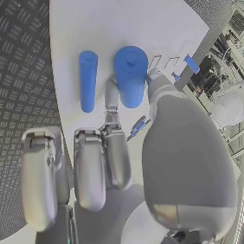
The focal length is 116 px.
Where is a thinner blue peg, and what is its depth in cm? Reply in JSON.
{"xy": [87, 80], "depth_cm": 8.3}
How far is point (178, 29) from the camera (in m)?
0.152
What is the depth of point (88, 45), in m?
0.079
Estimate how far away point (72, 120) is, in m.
0.126
